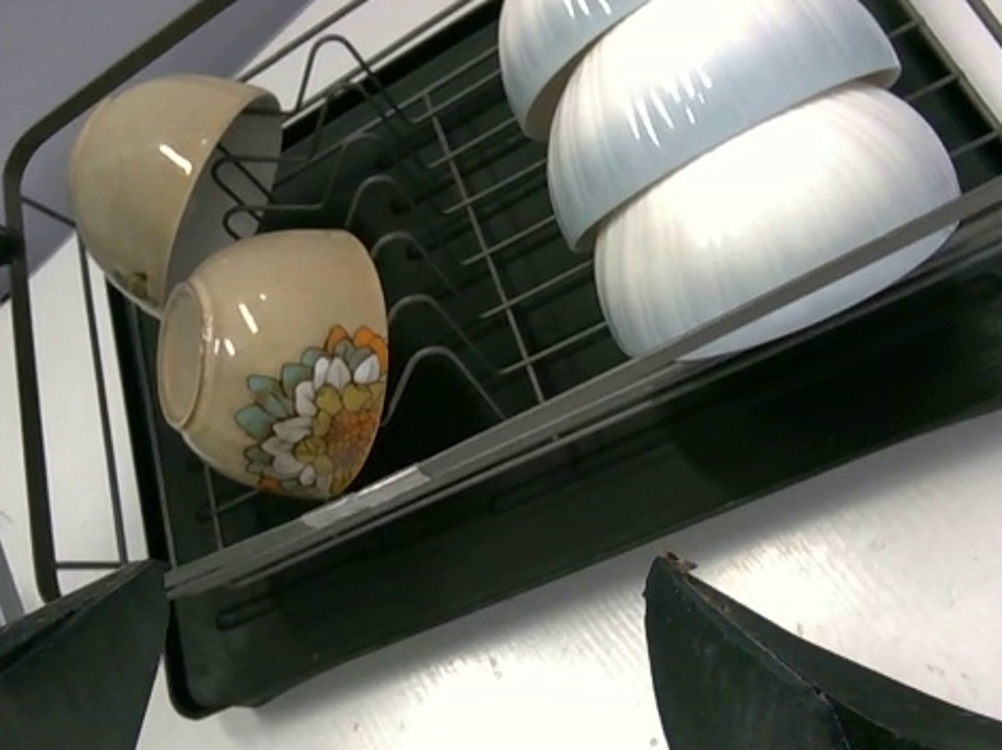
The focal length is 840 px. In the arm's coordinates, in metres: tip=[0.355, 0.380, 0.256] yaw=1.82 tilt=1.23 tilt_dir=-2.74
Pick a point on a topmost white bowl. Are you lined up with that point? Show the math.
Topmost white bowl: pixel (557, 13)
Going straight down, the gripper lands at: (655, 685)
Gap right in the image: about 0.014 m, ignoring height (the point only appears left of the landing spot because of the viewpoint)
Gap up in the image: about 0.209 m
Image right, in the arm's axes = (cos(yaw), sin(yaw)) = (cos(1.82), sin(1.82)) = (-0.247, 0.969)
Image up, in the arm's axes = (-sin(yaw), cos(yaw)) = (-0.969, -0.247)
Move = gap right * image right + gap up * image up = 0.014 * (-0.247, 0.969) + 0.209 * (-0.969, -0.247) = (-0.206, -0.038) m
Target = tip + move = (0.355, 0.380) + (-0.206, -0.038) = (0.149, 0.342) m
Distance to move = sqrt((-0.206)^2 + (-0.038)^2) = 0.209 m
Lined up (within 0.02 m)? 0.209 >= 0.02, so no
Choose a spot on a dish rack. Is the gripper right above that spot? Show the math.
Dish rack: pixel (538, 482)
Going straight down, the gripper lands at: (655, 685)
Gap right in the image: about -0.036 m
Gap up in the image: about 0.085 m
Image right, in the arm's axes = (cos(yaw), sin(yaw)) = (cos(1.82), sin(1.82)) = (-0.247, 0.969)
Image up, in the arm's axes = (-sin(yaw), cos(yaw)) = (-0.969, -0.247)
Move = gap right * image right + gap up * image up = -0.036 * (-0.247, 0.969) + 0.085 * (-0.969, -0.247) = (-0.073, -0.056) m
Target = tip + move = (0.355, 0.380) + (-0.073, -0.056) = (0.282, 0.324) m
Distance to move = sqrt((-0.073)^2 + (-0.056)^2) = 0.092 m
Lined up (within 0.02 m)? 0.092 >= 0.02, so no
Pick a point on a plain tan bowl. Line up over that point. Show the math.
Plain tan bowl: pixel (150, 205)
Going straight down, the gripper lands at: (655, 685)
Gap right in the image: about -0.158 m
Gap up in the image: about 0.185 m
Image right, in the arm's axes = (cos(yaw), sin(yaw)) = (cos(1.82), sin(1.82)) = (-0.247, 0.969)
Image up, in the arm's axes = (-sin(yaw), cos(yaw)) = (-0.969, -0.247)
Move = gap right * image right + gap up * image up = -0.158 * (-0.247, 0.969) + 0.185 * (-0.969, -0.247) = (-0.140, -0.199) m
Target = tip + move = (0.355, 0.380) + (-0.140, -0.199) = (0.215, 0.181) m
Distance to move = sqrt((-0.140)^2 + (-0.199)^2) = 0.243 m
Lined up before the move (within 0.02 m)? 0.243 >= 0.02, so no
